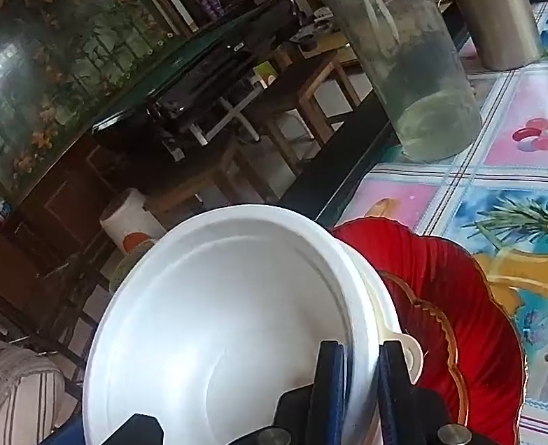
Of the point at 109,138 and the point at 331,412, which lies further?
the point at 109,138

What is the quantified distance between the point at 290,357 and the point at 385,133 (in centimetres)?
23.1

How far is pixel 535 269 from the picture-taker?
0.183 meters

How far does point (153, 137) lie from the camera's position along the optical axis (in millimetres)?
1684

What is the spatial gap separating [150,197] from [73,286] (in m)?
0.463

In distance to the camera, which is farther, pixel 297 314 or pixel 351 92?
pixel 351 92

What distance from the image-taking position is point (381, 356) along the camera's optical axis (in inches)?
4.28

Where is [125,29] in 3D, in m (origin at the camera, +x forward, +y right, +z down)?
(2.832, -1.143, -1.411)

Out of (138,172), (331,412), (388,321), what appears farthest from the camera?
(138,172)

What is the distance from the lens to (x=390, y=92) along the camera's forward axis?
0.270m

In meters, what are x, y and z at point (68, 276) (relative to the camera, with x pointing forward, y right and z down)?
(1.552, -0.815, 0.196)

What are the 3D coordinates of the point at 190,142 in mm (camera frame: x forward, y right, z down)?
(1969, -395, -371)

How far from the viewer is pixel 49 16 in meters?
2.426

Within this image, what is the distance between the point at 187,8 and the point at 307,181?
3328mm

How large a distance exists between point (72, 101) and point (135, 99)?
123.4cm

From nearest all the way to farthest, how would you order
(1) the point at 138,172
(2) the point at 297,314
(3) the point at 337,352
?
(3) the point at 337,352 < (2) the point at 297,314 < (1) the point at 138,172

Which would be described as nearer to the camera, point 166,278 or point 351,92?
point 166,278

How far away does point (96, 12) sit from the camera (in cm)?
265.6

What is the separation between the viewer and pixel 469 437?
71 millimetres

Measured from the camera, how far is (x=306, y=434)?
0.081m

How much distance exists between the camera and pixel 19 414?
0.784 meters

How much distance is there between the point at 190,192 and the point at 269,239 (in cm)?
134.6

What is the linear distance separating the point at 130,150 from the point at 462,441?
2.092 meters
